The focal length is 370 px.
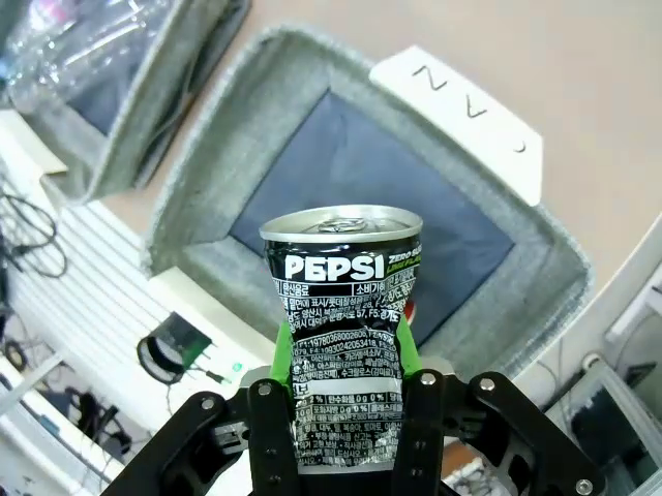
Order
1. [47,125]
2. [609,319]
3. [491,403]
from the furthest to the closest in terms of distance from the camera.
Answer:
1. [609,319]
2. [47,125]
3. [491,403]

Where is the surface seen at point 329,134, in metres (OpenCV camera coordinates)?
(-0.002, -0.101, 0.306)

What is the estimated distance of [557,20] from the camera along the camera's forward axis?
0.25 m

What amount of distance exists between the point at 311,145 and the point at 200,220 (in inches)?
4.68

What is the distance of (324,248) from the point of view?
0.11 metres

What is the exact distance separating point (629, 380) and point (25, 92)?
203.3cm

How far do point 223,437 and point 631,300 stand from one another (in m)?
1.56

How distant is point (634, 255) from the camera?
3.488ft

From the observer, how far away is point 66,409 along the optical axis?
59.8 centimetres

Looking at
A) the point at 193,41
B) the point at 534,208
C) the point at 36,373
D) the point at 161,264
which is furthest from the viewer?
the point at 36,373

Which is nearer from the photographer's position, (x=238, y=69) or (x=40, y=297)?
(x=238, y=69)

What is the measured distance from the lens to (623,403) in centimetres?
91.7

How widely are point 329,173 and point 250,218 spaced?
8.3cm

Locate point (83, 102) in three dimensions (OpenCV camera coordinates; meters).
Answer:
(-0.273, -0.168, 0.328)

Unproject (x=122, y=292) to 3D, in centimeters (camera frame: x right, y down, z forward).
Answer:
(-35.3, 6.4, 57.0)

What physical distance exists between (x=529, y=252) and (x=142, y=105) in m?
0.34

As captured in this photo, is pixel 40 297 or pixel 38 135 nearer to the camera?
pixel 38 135

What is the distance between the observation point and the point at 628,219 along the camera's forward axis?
0.29 metres

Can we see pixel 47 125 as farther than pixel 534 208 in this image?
Yes

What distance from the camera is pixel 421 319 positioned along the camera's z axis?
13.62 inches

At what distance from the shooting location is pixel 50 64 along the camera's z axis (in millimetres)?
312

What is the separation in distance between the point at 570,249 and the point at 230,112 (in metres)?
0.26

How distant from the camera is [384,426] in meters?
0.10
